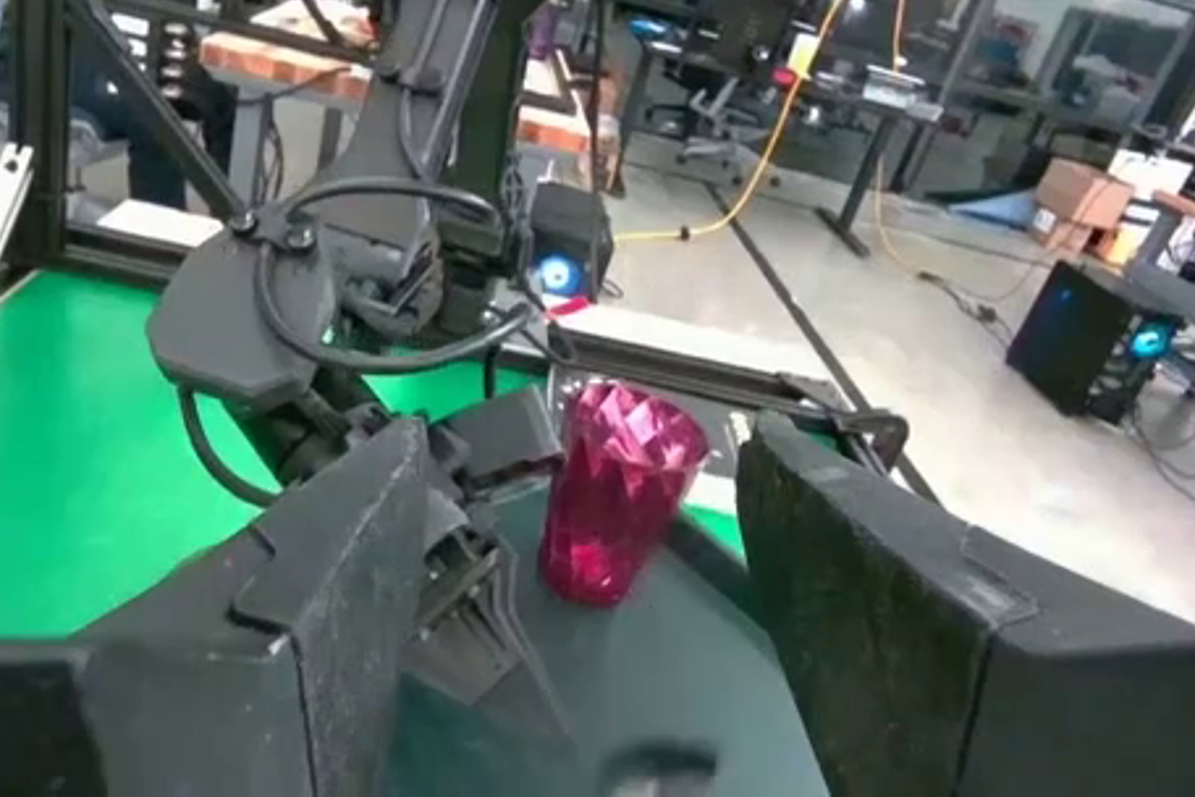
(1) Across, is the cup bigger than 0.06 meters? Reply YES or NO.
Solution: YES
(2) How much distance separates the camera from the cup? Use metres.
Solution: 0.464
